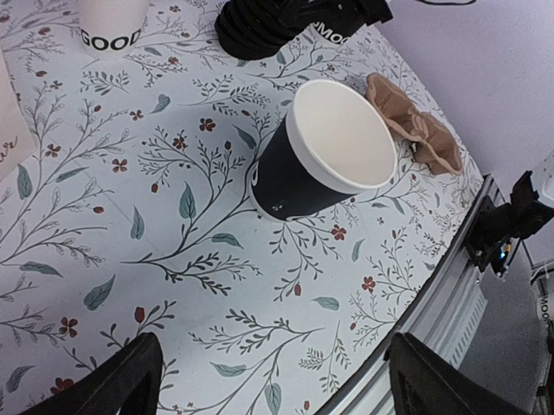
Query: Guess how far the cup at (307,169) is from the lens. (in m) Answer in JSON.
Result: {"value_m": 0.177}
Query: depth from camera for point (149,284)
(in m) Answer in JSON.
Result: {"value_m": 0.197}
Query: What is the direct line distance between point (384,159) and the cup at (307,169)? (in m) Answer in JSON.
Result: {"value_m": 0.067}
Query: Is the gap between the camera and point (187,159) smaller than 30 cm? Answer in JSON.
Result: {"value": true}
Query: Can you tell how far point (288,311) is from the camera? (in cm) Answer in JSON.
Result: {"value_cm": 23.7}
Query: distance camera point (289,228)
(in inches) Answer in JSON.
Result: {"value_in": 10.6}
